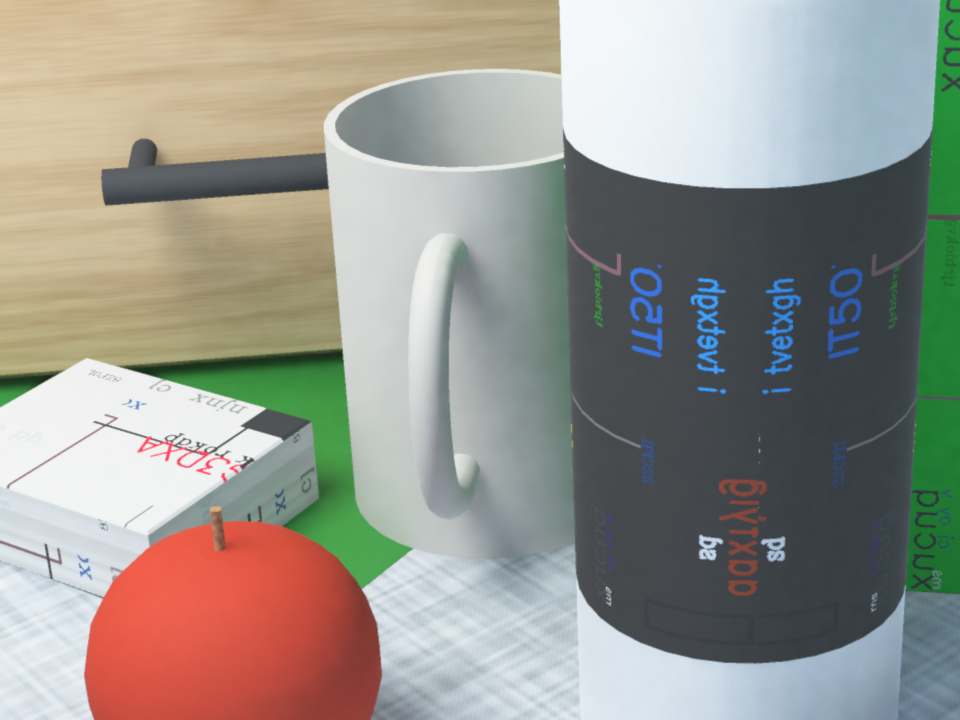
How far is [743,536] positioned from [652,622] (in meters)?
0.03

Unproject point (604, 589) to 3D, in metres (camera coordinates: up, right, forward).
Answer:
(-0.051, 0.028, 0.439)

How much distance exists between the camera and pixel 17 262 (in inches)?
24.69

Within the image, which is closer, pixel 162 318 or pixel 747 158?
pixel 747 158

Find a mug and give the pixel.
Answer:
[494, 317]

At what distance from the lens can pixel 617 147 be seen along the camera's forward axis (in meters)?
0.39

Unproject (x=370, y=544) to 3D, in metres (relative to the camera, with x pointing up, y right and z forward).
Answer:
(-0.052, -0.031, 0.553)

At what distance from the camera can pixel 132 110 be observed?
0.61 meters

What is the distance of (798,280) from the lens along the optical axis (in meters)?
0.39

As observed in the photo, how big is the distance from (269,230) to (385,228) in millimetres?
129

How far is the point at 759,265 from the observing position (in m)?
0.38

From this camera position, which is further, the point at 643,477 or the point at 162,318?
the point at 162,318

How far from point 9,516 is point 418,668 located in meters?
0.13

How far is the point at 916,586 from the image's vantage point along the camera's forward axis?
1.698ft

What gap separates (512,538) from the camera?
1.773ft

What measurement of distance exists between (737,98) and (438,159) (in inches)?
8.33

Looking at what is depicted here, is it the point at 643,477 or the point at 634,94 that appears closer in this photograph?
the point at 634,94

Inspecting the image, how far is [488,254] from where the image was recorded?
50.3 cm
